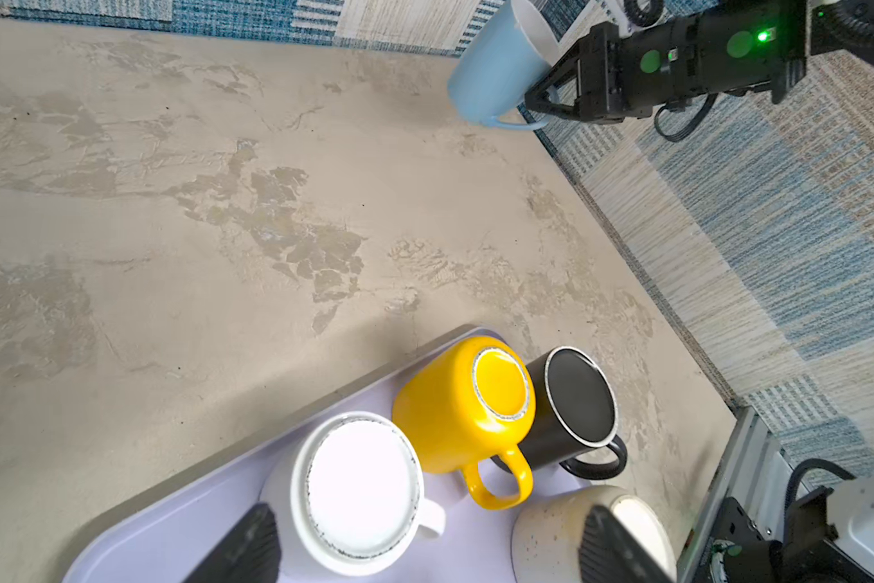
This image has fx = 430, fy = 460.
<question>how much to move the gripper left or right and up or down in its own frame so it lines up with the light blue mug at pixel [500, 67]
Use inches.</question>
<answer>Right: 2.7 in, up: 2.9 in</answer>
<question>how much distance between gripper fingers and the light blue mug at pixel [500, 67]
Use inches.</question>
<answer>Approximately 16.0 in</answer>
